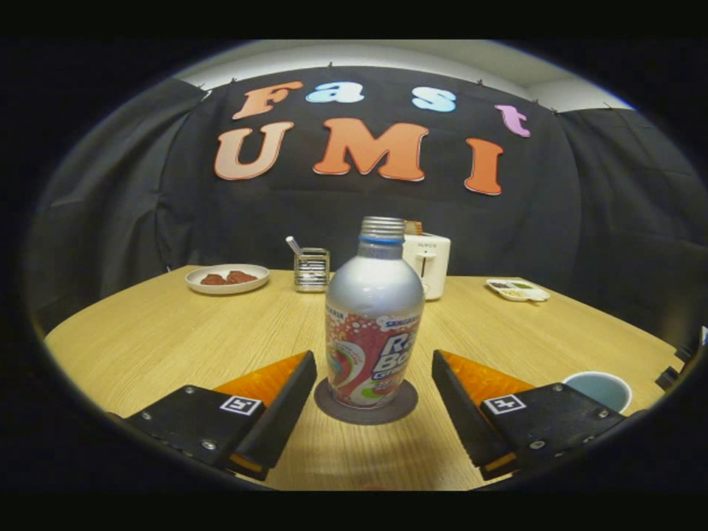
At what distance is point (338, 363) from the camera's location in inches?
6.12

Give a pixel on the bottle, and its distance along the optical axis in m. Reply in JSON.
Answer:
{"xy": [374, 324], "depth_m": 0.135}

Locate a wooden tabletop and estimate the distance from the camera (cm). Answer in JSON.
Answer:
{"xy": [184, 332], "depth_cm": 27.0}

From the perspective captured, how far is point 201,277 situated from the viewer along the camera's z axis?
512 mm

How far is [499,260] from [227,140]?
1.183 meters

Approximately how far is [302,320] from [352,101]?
874 millimetres

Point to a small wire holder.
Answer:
(312, 269)

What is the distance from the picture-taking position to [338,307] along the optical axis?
0.142 meters

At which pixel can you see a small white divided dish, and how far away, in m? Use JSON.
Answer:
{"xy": [518, 290], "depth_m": 0.488}

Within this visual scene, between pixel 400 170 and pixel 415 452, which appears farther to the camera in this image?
pixel 400 170

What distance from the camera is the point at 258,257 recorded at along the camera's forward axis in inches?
33.39

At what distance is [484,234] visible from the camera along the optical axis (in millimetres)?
764

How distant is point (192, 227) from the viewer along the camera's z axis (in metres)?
0.842

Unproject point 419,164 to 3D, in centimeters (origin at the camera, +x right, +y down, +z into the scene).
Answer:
(21.8, -40.2, 74.0)

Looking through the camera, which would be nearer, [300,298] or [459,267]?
[300,298]

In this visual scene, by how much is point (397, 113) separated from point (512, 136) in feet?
1.536

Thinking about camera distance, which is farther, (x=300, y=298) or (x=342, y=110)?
(x=342, y=110)

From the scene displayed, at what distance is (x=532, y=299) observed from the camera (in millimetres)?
445

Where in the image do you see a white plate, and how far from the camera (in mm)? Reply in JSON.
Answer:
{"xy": [227, 278], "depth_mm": 520}

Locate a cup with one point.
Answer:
(599, 387)

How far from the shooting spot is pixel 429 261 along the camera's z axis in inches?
18.16

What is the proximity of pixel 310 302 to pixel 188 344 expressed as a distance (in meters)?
0.246

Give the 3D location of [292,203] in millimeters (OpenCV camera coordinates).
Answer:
(-216, -250, 799)
